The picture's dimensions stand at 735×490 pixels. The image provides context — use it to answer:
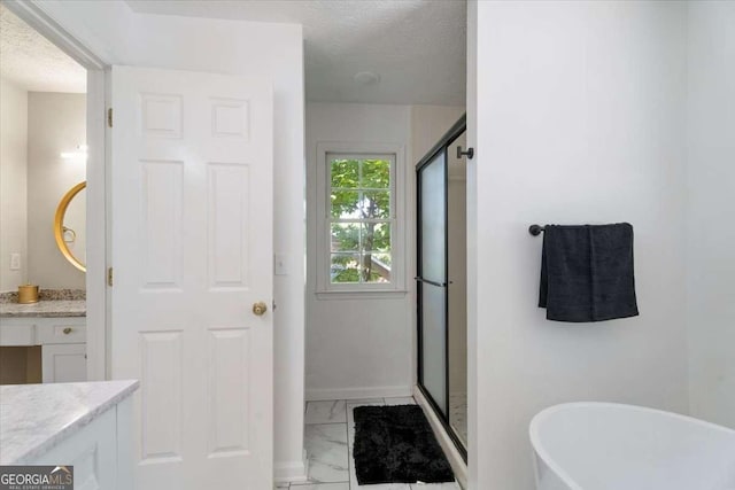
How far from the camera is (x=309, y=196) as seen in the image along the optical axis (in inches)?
108

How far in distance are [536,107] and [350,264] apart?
1805 millimetres

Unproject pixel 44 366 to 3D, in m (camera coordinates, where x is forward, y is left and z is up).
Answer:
(2.07, 1.98, -0.74)

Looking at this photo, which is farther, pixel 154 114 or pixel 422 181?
pixel 422 181

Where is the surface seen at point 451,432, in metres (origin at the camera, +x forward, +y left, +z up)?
(1.97, -0.49, -1.09)

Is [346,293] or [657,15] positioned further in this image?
[346,293]

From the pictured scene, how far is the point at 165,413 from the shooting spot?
157 cm

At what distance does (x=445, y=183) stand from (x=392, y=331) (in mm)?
1335

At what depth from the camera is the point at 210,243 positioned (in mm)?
1617

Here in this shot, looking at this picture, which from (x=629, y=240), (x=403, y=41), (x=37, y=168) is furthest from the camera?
(x=37, y=168)

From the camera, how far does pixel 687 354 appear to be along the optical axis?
154 centimetres

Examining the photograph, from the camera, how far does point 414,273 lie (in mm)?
2811

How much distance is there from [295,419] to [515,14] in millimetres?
2210

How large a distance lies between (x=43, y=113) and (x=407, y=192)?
8.99ft

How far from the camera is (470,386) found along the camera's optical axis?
4.94 ft

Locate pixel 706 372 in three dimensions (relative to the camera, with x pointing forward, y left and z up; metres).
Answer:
(1.47, -1.48, -0.56)

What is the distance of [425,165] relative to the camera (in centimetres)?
259

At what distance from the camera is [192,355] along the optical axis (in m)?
1.60

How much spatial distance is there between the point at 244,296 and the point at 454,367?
180 cm

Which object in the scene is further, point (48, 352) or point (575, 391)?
point (48, 352)

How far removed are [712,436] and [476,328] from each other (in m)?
0.82

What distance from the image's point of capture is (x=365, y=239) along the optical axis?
2861mm

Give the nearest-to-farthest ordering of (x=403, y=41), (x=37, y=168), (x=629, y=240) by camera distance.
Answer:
(x=629, y=240)
(x=403, y=41)
(x=37, y=168)
